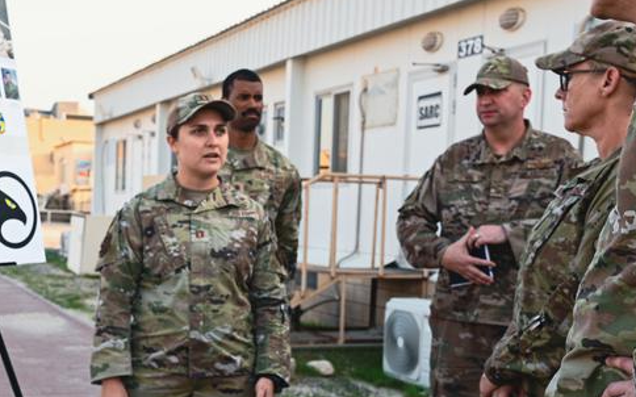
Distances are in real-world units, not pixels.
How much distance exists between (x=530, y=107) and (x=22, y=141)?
5.64 m

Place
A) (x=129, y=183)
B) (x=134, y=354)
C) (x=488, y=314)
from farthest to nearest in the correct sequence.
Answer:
(x=129, y=183) > (x=488, y=314) > (x=134, y=354)

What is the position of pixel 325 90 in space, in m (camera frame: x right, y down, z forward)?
(0.09, -1.54, 11.64)

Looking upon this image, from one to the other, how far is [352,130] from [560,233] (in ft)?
27.4

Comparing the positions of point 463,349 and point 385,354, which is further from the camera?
point 385,354

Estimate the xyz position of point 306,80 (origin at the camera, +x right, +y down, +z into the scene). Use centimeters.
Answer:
(-18, -175, 1217)

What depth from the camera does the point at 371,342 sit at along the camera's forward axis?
386 inches

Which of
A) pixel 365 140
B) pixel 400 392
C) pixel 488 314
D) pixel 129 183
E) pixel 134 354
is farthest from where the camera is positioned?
pixel 129 183

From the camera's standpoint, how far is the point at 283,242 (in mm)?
4712

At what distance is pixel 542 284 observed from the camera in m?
2.70

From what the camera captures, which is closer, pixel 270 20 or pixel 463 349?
pixel 463 349

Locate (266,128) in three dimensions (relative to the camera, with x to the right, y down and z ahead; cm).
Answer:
(-84, -113, 1303)

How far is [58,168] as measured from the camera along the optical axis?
44.0 m

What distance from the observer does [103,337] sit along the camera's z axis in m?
3.01

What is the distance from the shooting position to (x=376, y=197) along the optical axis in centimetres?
952

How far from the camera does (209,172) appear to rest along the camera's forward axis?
316 cm

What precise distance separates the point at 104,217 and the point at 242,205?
12455mm

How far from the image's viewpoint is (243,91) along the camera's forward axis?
4476 mm

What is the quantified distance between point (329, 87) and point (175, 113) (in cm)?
838

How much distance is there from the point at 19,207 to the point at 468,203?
2.13 metres

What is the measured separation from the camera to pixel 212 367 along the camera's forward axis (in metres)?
3.03

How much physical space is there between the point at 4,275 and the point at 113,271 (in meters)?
15.2

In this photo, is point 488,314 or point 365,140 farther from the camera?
point 365,140
